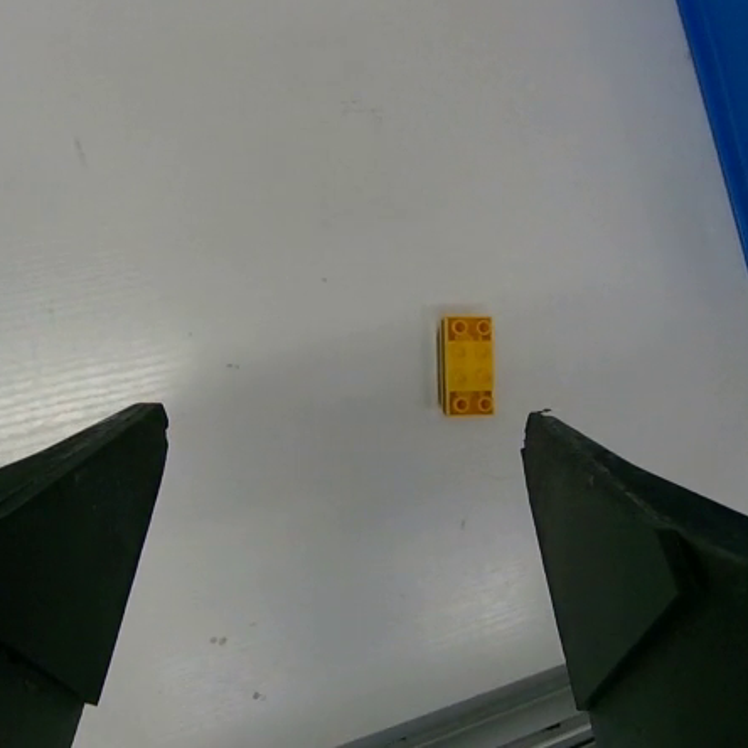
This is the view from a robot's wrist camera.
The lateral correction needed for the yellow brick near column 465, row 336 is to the right.
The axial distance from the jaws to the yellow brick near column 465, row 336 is 19.3 cm.
